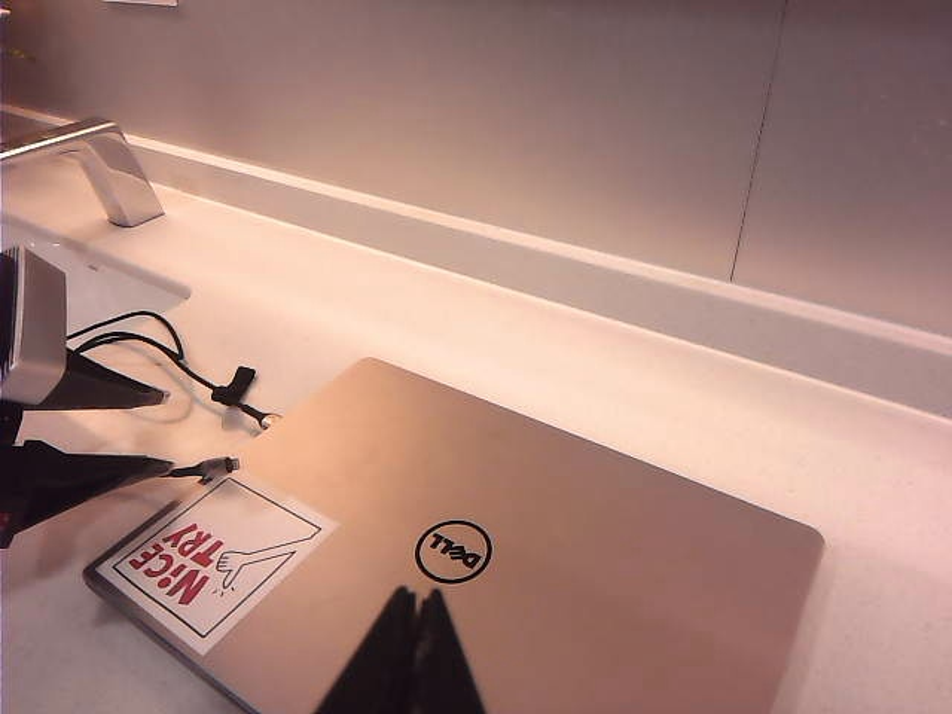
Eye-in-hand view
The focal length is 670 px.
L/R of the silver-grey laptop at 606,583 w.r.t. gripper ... right
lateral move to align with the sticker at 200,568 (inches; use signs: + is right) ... -5.6
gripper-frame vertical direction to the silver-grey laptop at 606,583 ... down
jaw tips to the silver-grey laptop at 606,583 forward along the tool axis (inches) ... 6.6
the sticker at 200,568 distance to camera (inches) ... 14.0
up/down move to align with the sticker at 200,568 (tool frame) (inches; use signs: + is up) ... -7.8
